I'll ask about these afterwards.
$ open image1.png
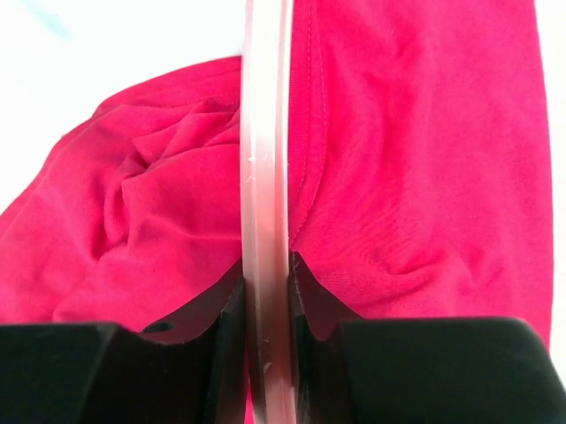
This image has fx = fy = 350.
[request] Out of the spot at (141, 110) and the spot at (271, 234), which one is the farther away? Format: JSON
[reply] {"result": "spot at (141, 110)"}
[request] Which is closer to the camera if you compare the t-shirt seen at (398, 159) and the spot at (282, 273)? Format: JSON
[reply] {"result": "spot at (282, 273)"}
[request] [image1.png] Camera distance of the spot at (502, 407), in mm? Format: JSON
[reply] {"result_mm": 29}
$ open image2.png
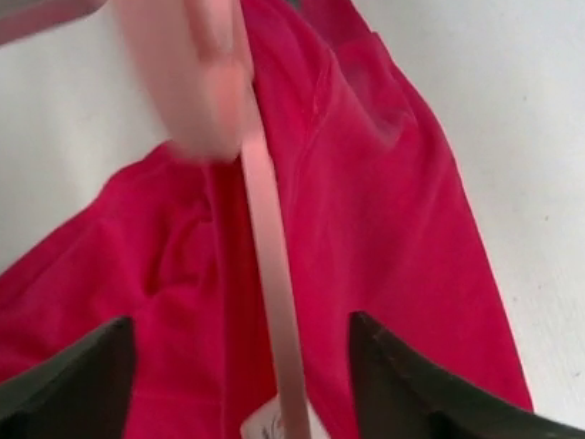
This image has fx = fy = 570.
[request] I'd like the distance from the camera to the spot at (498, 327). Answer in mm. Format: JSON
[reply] {"result_mm": 348}
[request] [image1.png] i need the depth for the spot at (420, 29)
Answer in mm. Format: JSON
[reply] {"result_mm": 183}
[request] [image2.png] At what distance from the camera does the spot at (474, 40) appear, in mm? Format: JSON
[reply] {"result_mm": 391}
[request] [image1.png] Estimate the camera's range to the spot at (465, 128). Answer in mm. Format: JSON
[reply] {"result_mm": 188}
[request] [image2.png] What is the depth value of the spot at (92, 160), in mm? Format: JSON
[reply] {"result_mm": 357}
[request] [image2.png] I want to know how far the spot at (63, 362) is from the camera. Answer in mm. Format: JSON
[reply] {"result_mm": 104}
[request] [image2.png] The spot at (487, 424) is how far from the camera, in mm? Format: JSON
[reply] {"result_mm": 76}
